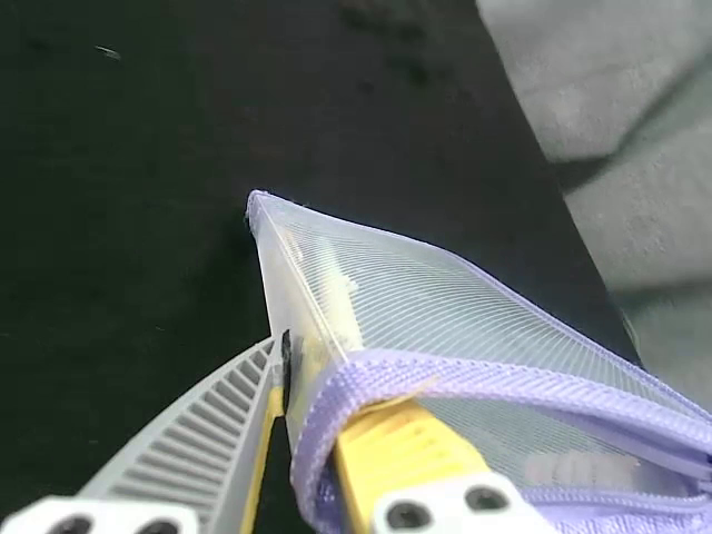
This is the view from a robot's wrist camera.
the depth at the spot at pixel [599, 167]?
Somewhere near 0.635 metres.
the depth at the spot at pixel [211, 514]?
Somewhere near 0.078 metres.
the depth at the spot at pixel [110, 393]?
Somewhere near 0.237 metres.
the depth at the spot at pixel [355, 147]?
Somewhere near 0.360 metres.
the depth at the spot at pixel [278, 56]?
Somewhere near 0.352 metres.
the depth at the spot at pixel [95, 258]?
Somewhere near 0.250 metres.
